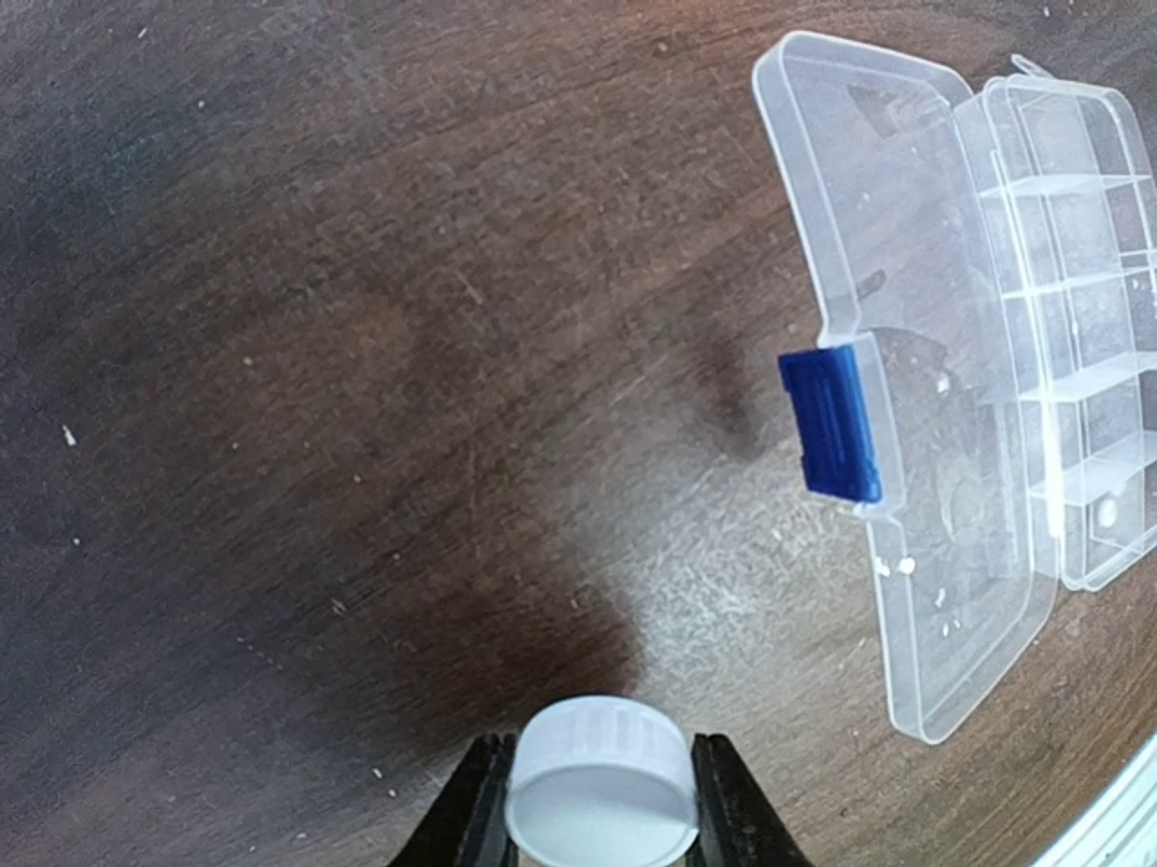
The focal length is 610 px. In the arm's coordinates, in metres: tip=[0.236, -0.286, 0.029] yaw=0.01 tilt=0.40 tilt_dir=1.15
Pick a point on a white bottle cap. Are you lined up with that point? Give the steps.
White bottle cap: pixel (601, 795)
Going straight down, the gripper lands at: (601, 766)
Gap right in the picture: about -0.003 m
Gap up in the picture: about 0.008 m, after correcting for the viewing angle (in raw pixels, the point is below the landing spot)
Picture right, in the arm's axes = (cos(yaw), sin(yaw)) = (cos(0.01), sin(0.01)) = (1.000, 0.010)
Picture up, in the arm's axes = (-sin(yaw), cos(yaw)) = (-0.010, 1.000)
Move = gap right * picture right + gap up * picture up = -0.003 * (1.000, 0.010) + 0.008 * (-0.010, 1.000) = (-0.003, 0.008) m
New position = tip + move = (0.236, -0.286) + (-0.003, 0.008) = (0.233, -0.278) m
Length of the move = sqrt((-0.003)^2 + 0.008^2) = 0.009 m
Lined up (within 0.02 m)? 0.009 < 0.02, so yes
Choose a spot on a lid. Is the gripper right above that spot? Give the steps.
Lid: pixel (857, 116)
Going straight down, the gripper lands at: (601, 766)
Gap right in the picture: about 0.059 m
Gap up in the picture: about 0.124 m
Picture right, in the arm's axes = (cos(yaw), sin(yaw)) = (cos(0.01), sin(0.01)) = (1.000, 0.010)
Picture up, in the arm's axes = (-sin(yaw), cos(yaw)) = (-0.010, 1.000)
Move = gap right * picture right + gap up * picture up = 0.059 * (1.000, 0.010) + 0.124 * (-0.010, 1.000) = (0.058, 0.125) m
New position = tip + move = (0.236, -0.286) + (0.058, 0.125) = (0.294, -0.161) m
Length of the move = sqrt(0.058^2 + 0.125^2) = 0.138 m
Lined up (within 0.02 m)? 0.138 >= 0.02, so no
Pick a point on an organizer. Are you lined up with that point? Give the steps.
Organizer: pixel (973, 396)
Going straight down, the gripper lands at: (601, 766)
Gap right in the picture: about 0.091 m
Gap up in the picture: about 0.064 m
Picture right, in the arm's axes = (cos(yaw), sin(yaw)) = (cos(0.01), sin(0.01)) = (1.000, 0.010)
Picture up, in the arm's axes = (-sin(yaw), cos(yaw)) = (-0.010, 1.000)
Move = gap right * picture right + gap up * picture up = 0.091 * (1.000, 0.010) + 0.064 * (-0.010, 1.000) = (0.090, 0.065) m
New position = tip + move = (0.236, -0.286) + (0.090, 0.065) = (0.326, -0.221) m
Length of the move = sqrt(0.090^2 + 0.065^2) = 0.111 m
Lined up (within 0.02 m)? 0.111 >= 0.02, so no
